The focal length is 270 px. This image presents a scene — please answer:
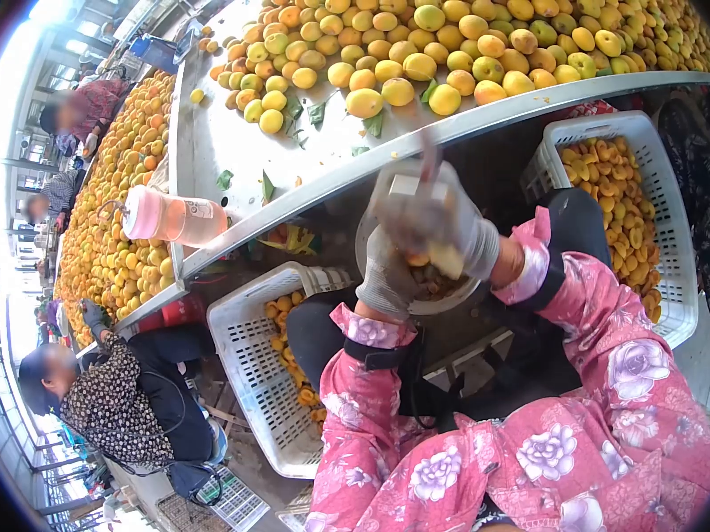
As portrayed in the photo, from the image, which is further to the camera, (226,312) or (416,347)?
(226,312)

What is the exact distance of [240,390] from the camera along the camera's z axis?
2.096 ft

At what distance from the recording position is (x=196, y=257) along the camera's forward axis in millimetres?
385

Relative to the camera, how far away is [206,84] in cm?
51.1

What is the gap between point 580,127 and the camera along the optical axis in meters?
0.341

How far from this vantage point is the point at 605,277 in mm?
178

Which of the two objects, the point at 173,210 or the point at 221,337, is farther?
the point at 221,337

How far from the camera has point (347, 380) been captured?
291 mm

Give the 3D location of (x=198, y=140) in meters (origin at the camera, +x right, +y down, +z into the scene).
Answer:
(-0.358, -0.282, 0.494)

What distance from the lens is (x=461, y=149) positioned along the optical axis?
728 millimetres

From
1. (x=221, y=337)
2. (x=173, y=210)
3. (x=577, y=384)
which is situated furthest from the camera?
(x=221, y=337)

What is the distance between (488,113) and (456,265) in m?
0.181

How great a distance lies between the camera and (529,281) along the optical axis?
0.626 ft

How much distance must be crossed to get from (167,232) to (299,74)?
32.9 cm

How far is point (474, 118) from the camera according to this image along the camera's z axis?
9.42 inches

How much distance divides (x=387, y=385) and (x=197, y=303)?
0.973m

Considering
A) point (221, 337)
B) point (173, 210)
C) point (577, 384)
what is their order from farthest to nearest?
point (221, 337) → point (173, 210) → point (577, 384)

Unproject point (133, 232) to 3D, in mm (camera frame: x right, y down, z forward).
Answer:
(-297, -43, 273)

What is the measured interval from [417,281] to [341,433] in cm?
19.7

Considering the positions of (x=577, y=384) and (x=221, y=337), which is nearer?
(x=577, y=384)

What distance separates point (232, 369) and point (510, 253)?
0.706 m

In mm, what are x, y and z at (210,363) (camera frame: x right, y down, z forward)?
(-648, 438, 1040)

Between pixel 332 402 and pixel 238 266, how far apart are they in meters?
0.659
